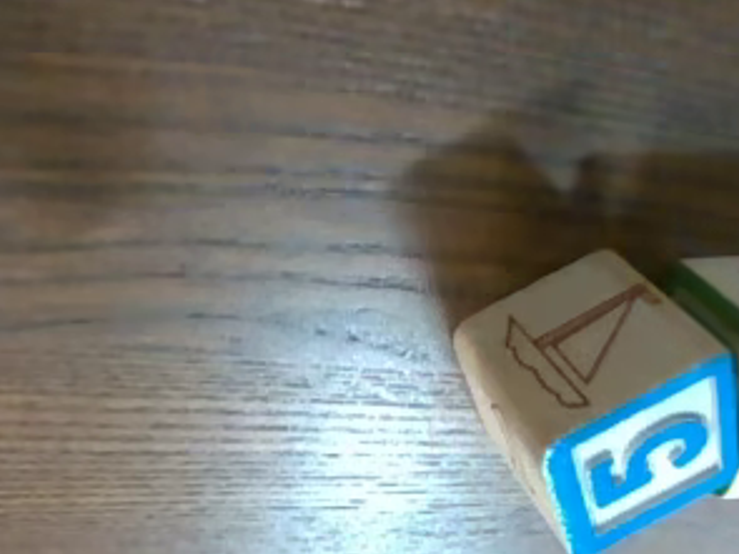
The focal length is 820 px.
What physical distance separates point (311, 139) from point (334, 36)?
0.013m

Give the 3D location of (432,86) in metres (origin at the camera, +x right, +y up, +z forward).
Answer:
(0.008, 0.025, 0.110)

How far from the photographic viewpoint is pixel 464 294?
0.424ft

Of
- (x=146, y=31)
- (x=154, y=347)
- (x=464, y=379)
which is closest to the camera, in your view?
(x=146, y=31)

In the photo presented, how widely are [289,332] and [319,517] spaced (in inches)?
1.64

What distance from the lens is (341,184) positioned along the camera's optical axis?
11.3 cm

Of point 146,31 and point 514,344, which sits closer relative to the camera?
point 146,31

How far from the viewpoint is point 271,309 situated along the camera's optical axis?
119mm

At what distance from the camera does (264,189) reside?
0.109 meters

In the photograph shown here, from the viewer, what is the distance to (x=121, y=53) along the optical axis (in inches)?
3.75

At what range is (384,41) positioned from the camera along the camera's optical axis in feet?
0.345

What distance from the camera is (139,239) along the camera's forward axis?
0.107 meters

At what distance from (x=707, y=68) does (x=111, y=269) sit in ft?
0.297

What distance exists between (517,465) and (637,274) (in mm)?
34

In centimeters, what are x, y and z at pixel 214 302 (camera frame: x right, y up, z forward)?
(-2.2, -0.4, 11.5)

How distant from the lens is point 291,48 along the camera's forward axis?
4.00 inches

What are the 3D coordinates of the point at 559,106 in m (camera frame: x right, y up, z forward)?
(0.027, 0.024, 0.118)

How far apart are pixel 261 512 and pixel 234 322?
0.040m

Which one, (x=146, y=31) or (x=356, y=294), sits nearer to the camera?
(x=146, y=31)

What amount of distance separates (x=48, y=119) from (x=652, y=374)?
0.272 feet

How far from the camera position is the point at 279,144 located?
0.351 ft

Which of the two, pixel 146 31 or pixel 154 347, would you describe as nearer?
pixel 146 31

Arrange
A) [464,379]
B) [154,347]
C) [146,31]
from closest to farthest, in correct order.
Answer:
[146,31], [154,347], [464,379]
